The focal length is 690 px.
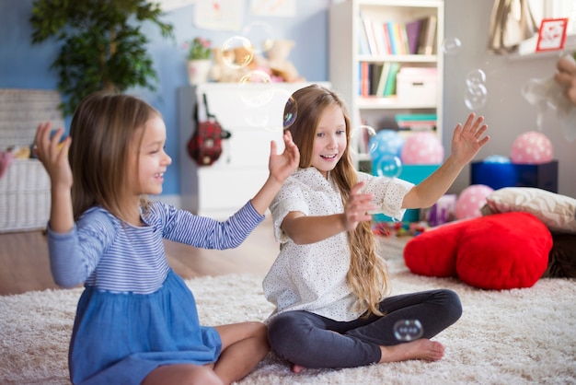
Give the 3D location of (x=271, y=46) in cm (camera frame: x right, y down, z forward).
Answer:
(-10, -90, 428)

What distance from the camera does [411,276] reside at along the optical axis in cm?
233

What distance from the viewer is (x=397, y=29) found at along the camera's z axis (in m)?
4.40

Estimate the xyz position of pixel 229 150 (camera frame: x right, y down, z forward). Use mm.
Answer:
(-343, -246, 4062)

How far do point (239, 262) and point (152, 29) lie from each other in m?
2.11

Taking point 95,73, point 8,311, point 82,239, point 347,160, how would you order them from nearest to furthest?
point 82,239
point 347,160
point 8,311
point 95,73

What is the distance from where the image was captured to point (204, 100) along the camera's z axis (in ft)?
13.0

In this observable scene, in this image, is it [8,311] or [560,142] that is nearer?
[8,311]

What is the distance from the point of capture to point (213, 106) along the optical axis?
4.01 meters

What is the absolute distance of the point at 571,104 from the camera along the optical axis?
160 centimetres

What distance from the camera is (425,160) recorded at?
3.66 m

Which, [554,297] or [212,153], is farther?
[212,153]

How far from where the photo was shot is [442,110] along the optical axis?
4.41 metres

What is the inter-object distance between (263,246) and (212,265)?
51 centimetres

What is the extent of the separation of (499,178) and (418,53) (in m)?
1.39

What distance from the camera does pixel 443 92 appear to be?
4402mm

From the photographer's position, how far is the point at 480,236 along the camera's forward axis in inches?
83.5

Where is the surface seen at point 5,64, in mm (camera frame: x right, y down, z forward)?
(-1624, -739, 3984)

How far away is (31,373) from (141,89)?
3.10 meters

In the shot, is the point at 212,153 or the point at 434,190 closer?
the point at 434,190

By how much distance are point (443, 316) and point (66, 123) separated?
10.7 ft

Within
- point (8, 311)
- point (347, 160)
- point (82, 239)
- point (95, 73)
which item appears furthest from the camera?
point (95, 73)

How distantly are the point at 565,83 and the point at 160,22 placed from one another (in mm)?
2791
